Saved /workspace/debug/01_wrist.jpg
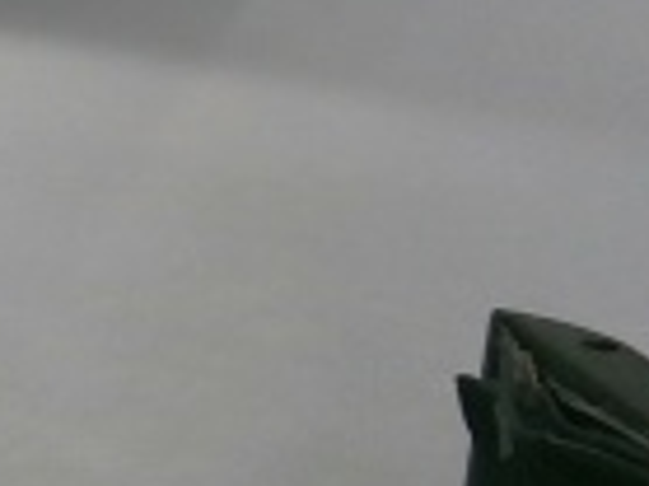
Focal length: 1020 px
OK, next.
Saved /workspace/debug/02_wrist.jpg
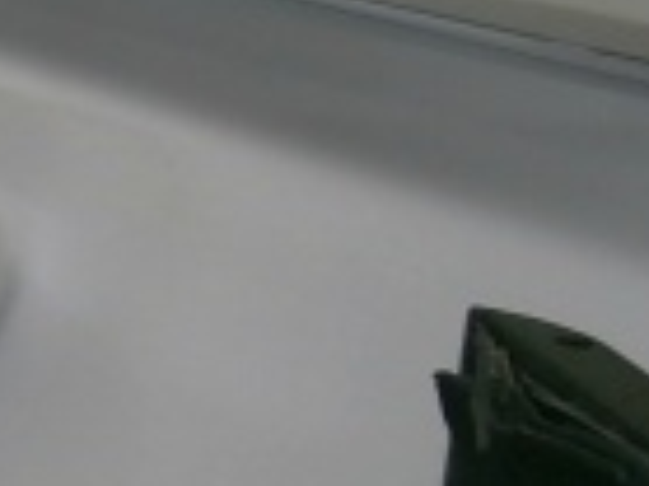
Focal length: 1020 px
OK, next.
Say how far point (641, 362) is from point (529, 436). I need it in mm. 117 mm
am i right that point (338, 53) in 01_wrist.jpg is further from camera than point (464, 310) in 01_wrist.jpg Yes
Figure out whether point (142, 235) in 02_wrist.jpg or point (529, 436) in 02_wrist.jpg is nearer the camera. Point (529, 436) in 02_wrist.jpg
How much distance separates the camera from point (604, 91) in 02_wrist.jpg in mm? 242 mm
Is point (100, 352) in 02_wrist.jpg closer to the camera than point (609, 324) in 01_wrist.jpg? No
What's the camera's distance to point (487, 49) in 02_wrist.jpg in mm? 254 mm
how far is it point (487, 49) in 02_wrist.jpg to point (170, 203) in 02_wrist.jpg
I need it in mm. 81 mm
